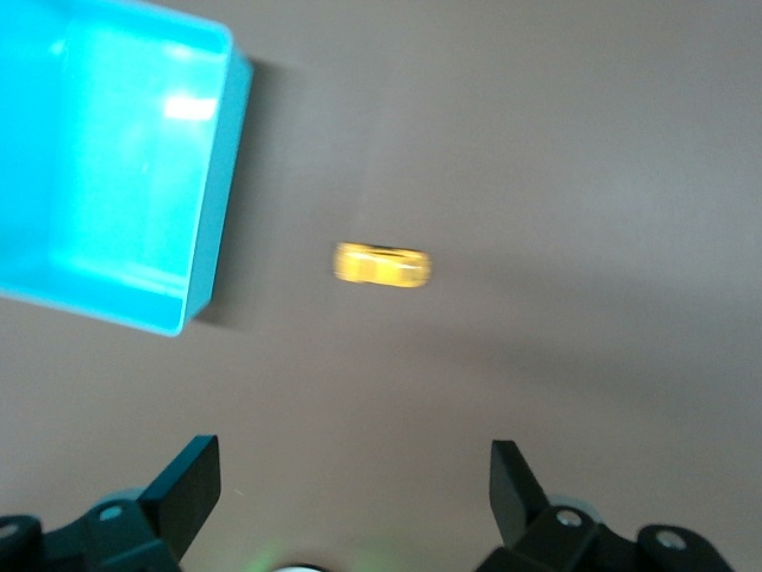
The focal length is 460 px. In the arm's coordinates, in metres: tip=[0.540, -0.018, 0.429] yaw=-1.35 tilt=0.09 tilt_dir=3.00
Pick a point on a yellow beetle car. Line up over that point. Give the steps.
Yellow beetle car: at (358, 262)
Going straight down, the gripper lands at: (388, 280)
Gap right in the picture ≈ -0.037 m
Gap up in the picture ≈ 0.023 m
Picture right, in the arm's axes = (cos(yaw), sin(yaw)) = (cos(-1.35), sin(-1.35)) = (0.219, -0.976)
Picture up, in the arm's axes = (-sin(yaw), cos(yaw)) = (0.976, 0.219)
Move = gap right · picture right + gap up · picture up = -0.037 · (0.219, -0.976) + 0.023 · (0.976, 0.219) = (0.014, 0.041) m
New position = tip + move = (0.540, -0.018) + (0.014, 0.041) = (0.554, 0.023) m
Length of the move = √(0.014² + 0.041²) = 0.043 m
Lined up before the move (within 0.02 m)? 0.043 ≥ 0.02, so no
